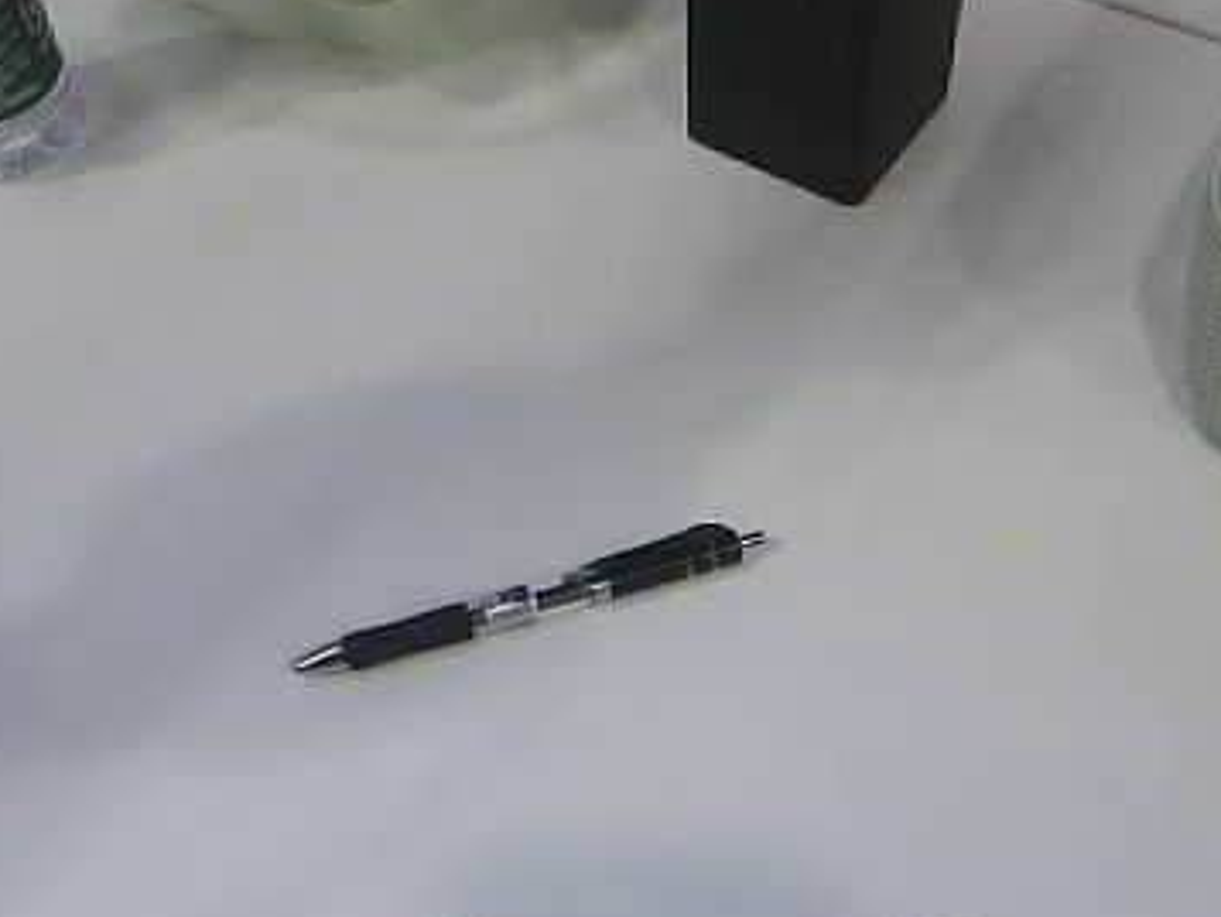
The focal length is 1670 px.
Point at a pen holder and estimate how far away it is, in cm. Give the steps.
Position in the image: (819, 46)
Opposite edges: (689, 39), (955, 39)
Size in pixels = 955 - 689 = 266 px
Real size ≈ 9.5 cm
Depth = focal length · real size / size in pixels = 1670 · 9.5 / 266 = 59.6 cm
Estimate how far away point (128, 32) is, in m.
0.667
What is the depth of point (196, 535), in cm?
53.0
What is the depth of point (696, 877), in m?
0.462
